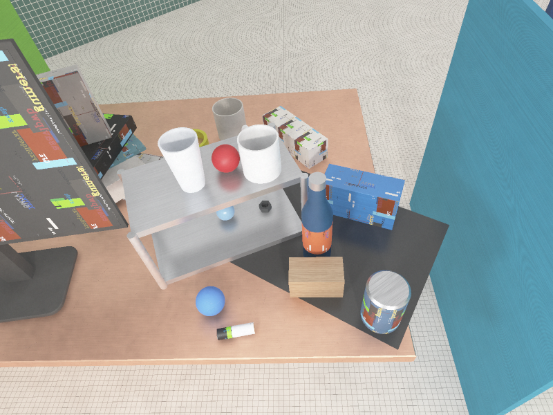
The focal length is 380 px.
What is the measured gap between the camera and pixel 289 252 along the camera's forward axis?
2.710ft

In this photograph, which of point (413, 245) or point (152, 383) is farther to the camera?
point (152, 383)

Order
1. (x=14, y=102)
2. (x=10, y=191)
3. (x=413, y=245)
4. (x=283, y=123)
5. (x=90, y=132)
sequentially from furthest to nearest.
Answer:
(x=283, y=123) > (x=90, y=132) > (x=413, y=245) > (x=10, y=191) > (x=14, y=102)

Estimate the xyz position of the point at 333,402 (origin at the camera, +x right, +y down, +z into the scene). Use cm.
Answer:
(17.7, 60.7, 117.0)

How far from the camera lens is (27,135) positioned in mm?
536

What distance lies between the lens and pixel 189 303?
765mm

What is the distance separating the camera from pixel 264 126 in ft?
2.279

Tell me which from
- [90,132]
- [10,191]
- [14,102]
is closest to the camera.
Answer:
[14,102]

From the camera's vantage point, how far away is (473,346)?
107.4 cm

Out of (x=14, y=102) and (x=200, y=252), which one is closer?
(x=14, y=102)

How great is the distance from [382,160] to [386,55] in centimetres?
100.2

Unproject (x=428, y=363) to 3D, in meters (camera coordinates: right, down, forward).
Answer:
(0.495, 0.506, 1.222)

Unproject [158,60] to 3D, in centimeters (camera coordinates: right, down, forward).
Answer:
(-83.3, -103.8, 266.2)

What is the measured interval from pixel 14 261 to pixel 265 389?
81.8 centimetres

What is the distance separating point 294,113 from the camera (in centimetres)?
114.6

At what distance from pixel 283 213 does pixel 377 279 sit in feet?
0.990

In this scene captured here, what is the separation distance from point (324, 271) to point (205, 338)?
0.259m

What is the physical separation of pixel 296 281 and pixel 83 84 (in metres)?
0.627

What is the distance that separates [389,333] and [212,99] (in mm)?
895

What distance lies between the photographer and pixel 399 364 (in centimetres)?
122.7

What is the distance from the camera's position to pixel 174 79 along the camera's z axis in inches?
97.51

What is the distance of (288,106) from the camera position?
1.174m
